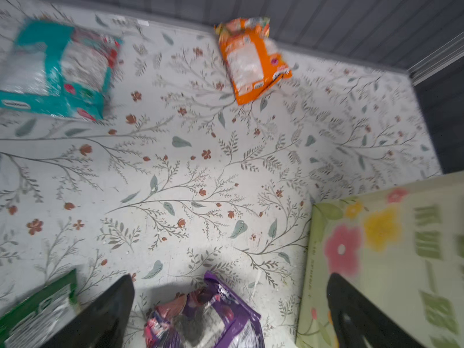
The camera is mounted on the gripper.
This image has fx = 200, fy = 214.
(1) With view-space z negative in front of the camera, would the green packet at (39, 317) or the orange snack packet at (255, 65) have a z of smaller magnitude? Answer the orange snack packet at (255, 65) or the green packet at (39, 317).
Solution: the green packet
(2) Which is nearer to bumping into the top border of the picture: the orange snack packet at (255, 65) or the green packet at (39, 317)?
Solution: the orange snack packet
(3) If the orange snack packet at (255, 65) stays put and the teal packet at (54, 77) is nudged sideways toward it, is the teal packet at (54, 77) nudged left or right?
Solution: right
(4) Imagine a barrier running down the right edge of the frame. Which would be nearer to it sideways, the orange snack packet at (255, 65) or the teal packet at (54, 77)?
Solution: the orange snack packet
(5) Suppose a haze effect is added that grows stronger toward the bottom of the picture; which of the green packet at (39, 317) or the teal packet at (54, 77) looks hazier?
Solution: the green packet
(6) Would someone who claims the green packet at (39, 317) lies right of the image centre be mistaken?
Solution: yes
